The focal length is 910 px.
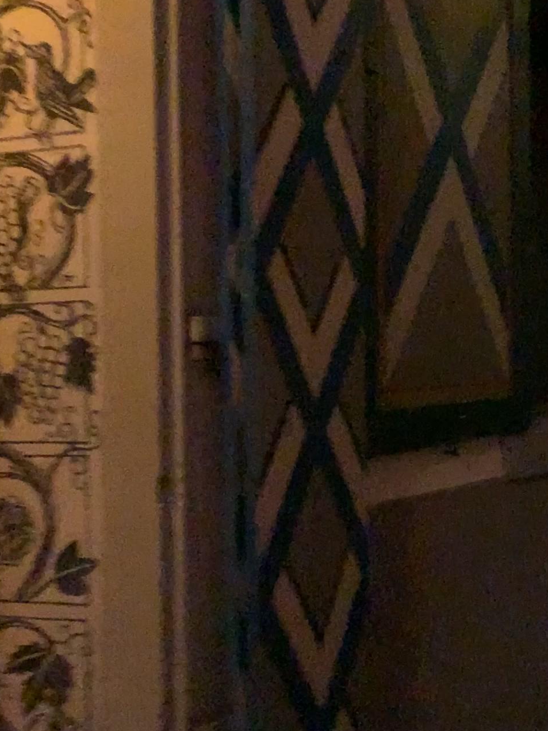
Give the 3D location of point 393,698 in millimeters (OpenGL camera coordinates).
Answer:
(284, -795, -2219)

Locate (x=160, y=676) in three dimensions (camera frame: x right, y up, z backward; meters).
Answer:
(-0.21, -0.57, -1.69)

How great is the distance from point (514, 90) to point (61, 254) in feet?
5.25

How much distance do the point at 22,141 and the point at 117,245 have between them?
0.33 meters

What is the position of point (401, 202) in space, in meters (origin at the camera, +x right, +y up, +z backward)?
(0.31, 0.40, -2.22)

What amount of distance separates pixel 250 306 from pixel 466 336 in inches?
38.8

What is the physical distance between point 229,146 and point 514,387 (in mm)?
1421

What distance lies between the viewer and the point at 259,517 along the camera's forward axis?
1.68 meters

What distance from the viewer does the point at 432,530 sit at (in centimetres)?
237

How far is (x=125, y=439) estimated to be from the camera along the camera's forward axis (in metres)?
1.72

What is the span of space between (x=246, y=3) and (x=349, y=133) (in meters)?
0.38

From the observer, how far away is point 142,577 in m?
1.71

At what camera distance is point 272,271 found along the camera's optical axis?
1692 millimetres

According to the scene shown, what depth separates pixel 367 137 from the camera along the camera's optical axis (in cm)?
206

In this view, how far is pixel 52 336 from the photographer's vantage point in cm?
180

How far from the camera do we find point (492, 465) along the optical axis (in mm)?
2607

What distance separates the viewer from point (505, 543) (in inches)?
106

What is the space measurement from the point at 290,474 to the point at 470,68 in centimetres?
138
